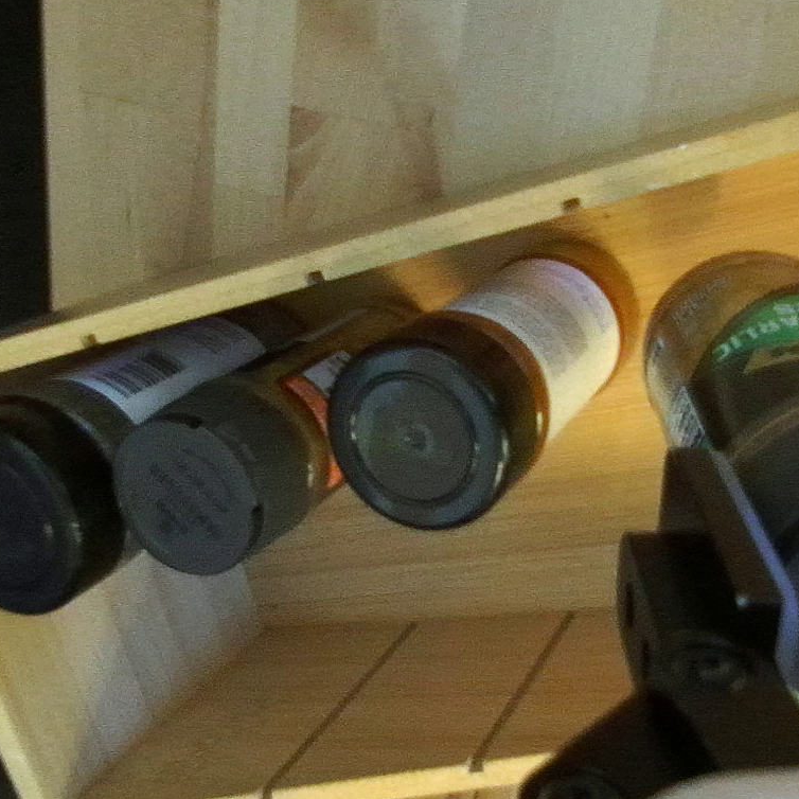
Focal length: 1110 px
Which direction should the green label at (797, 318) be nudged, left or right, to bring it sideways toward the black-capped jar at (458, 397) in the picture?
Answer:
left
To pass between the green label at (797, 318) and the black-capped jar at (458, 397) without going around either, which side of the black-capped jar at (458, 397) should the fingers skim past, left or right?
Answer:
right
